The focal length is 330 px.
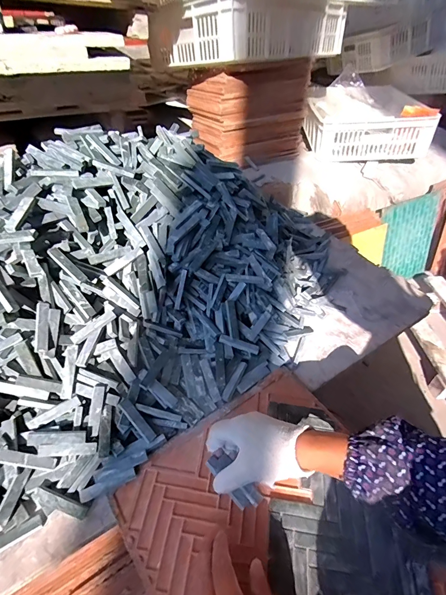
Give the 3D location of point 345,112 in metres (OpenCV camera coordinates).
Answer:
(0.555, -0.838, 1.507)

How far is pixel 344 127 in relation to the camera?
1167 millimetres

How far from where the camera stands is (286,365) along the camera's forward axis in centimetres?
52.2

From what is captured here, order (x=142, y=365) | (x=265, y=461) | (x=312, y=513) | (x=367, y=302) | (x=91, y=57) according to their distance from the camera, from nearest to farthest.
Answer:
(x=265, y=461), (x=312, y=513), (x=142, y=365), (x=367, y=302), (x=91, y=57)

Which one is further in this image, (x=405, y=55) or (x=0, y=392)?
(x=405, y=55)

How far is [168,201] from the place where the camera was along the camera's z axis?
20.78 inches

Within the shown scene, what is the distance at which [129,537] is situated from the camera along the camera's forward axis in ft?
1.188

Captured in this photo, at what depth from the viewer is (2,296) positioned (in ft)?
1.261

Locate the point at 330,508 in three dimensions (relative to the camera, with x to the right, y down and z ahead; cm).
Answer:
(12.3, 24.3, 38.4)

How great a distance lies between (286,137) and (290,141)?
0.085 ft

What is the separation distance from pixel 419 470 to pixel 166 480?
0.903 ft

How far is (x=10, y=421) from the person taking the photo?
39.3 centimetres

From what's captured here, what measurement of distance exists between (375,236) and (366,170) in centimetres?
26.8

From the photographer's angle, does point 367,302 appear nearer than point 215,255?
No

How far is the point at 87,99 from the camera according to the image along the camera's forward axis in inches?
34.61

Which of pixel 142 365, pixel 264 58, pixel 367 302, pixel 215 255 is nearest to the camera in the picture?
pixel 142 365

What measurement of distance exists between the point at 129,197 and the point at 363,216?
86.1 cm

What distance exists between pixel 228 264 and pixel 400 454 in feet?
1.147

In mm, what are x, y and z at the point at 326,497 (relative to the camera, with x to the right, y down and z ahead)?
(122, 236, 392)

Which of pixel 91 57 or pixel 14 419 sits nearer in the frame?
pixel 14 419

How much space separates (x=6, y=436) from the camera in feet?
1.247

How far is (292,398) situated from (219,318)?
0.160 meters

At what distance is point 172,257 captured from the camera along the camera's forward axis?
1.655ft
